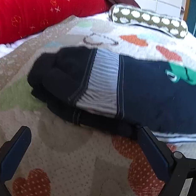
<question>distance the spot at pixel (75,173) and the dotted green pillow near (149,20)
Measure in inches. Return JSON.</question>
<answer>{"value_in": 25.1}</answer>
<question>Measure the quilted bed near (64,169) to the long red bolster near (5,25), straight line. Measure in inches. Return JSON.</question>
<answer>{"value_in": 15.0}</answer>
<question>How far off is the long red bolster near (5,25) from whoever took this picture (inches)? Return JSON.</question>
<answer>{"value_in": 10.0}</answer>
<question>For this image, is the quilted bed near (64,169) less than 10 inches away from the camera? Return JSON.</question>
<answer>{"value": true}</answer>
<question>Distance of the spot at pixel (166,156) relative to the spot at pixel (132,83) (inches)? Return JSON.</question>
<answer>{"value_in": 4.6}</answer>
